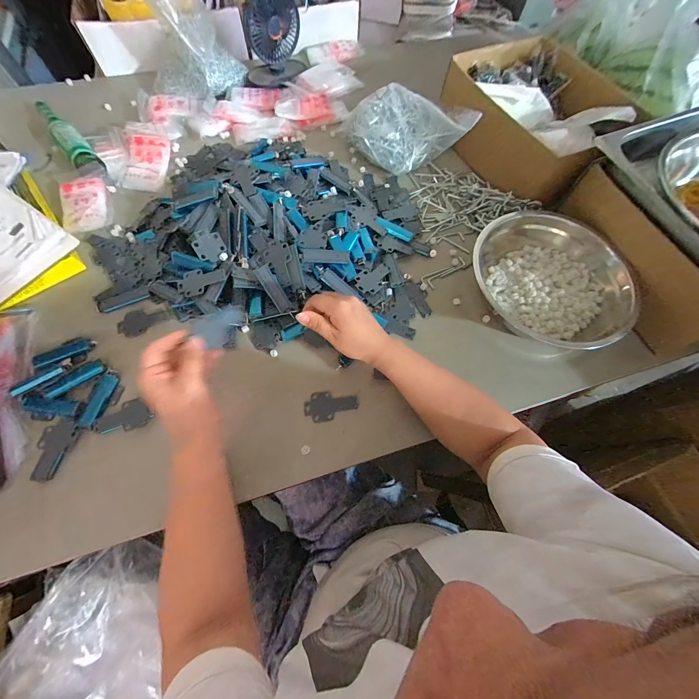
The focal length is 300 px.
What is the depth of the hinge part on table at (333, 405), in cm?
44.8
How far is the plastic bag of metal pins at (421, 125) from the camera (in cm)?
61.8
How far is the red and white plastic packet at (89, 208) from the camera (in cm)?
56.5
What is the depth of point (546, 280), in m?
0.471
